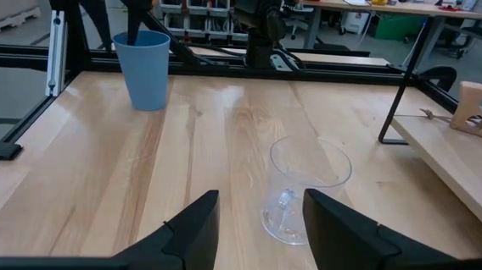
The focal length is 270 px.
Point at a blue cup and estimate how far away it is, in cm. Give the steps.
Location: (143, 57)
Edges: (141, 30), (141, 109)
Span in the image = 109 - 30 = 79 px
Actual span ≈ 12.1 cm
Depth = focal length × actual span / span in the image = 270 × 12.1 / 79 = 41.4 cm
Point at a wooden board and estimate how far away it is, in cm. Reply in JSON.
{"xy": [462, 156], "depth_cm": 33.2}
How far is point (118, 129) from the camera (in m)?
0.40
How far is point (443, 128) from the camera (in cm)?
38.2
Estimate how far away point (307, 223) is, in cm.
10.0
